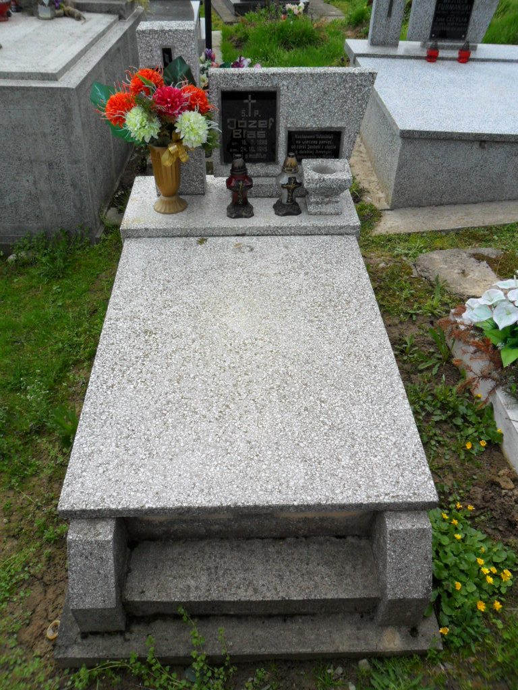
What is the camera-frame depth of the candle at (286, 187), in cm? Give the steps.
Edge pixels: (288, 153), (288, 216)
Actual size across the view: about 24.9 cm
Apparent size = 216 - 153 = 63 px
Focal length: about 540 px
Distance from the camera = focal length * actual size / apparent size = 540 * 24.9 / 63 = 213.4 cm
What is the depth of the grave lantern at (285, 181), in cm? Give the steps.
Edge pixels: (288, 153), (287, 216)
Actual size across the view: about 25.0 cm
Apparent size = sqrt((288 - 287)^2 + (216 - 153)^2) = 63 px
Distance from the camera = focal length * actual size / apparent size = 540 * 25.0 / 63 = 214.3 cm
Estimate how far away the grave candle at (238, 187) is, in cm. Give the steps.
Edge pixels: (238, 155), (240, 218)
Actual size across the view: about 25.1 cm
Apparent size = sqrt((240 - 238)^2 + (218 - 155)^2) = 63 px
Distance from the camera = focal length * actual size / apparent size = 540 * 25.1 / 63 = 215.1 cm
